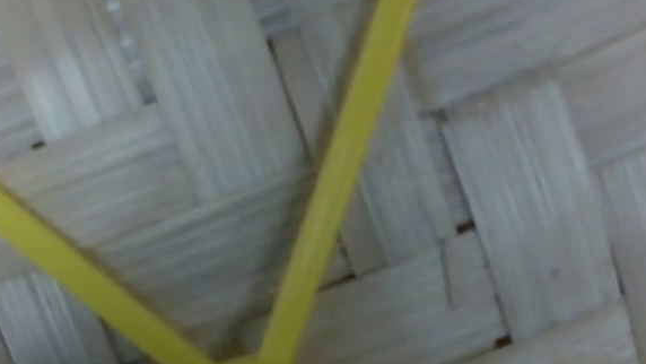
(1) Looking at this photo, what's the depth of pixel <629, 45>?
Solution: 136 mm.
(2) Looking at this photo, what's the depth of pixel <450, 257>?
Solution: 136 mm.
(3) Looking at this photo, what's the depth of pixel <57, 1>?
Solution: 127 mm.
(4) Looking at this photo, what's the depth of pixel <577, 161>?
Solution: 137 mm.
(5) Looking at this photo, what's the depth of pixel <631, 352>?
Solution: 142 mm.
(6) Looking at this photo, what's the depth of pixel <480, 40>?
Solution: 133 mm.
